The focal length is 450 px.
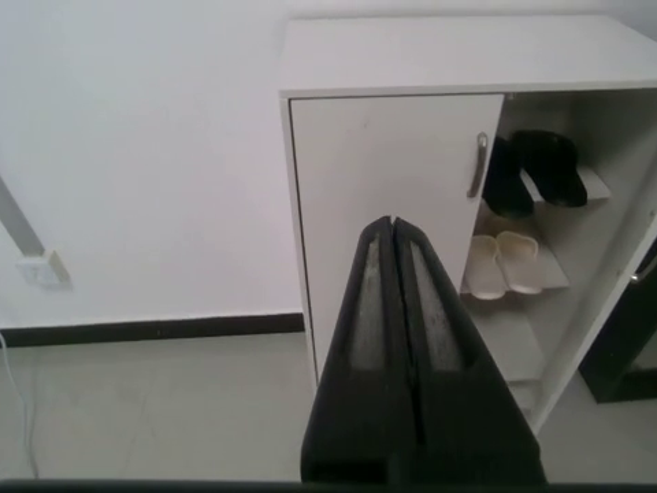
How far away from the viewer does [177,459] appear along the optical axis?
0.94 metres

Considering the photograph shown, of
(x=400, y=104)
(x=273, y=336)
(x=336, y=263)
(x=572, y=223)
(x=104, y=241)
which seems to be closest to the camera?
(x=400, y=104)

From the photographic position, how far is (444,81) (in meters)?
0.47

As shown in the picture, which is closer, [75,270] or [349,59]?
[349,59]

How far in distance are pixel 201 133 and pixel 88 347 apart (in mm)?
679

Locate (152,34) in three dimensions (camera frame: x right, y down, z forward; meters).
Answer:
(-0.262, -0.316, 0.686)

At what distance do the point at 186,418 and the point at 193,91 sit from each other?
2.266 ft

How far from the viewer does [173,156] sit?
2.676ft

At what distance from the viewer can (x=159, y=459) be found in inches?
37.18

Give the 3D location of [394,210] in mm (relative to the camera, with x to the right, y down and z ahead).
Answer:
(86, -46, 572)

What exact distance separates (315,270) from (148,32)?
43.5cm

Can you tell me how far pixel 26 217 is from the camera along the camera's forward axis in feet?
2.93

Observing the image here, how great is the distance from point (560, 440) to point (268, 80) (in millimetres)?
944

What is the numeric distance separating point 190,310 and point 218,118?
503 mm

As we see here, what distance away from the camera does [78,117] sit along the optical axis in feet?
2.51

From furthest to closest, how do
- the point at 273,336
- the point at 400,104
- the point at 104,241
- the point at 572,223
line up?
the point at 273,336
the point at 104,241
the point at 572,223
the point at 400,104

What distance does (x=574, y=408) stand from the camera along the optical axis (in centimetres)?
98.9

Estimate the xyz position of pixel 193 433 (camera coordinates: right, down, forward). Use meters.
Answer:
(-0.290, 0.404, 0.977)

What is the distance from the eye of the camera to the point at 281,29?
68.1 cm

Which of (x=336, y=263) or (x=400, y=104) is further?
(x=336, y=263)

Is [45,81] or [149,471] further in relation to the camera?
[149,471]

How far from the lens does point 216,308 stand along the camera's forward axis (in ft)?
3.55

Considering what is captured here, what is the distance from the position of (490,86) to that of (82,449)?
40.97 inches
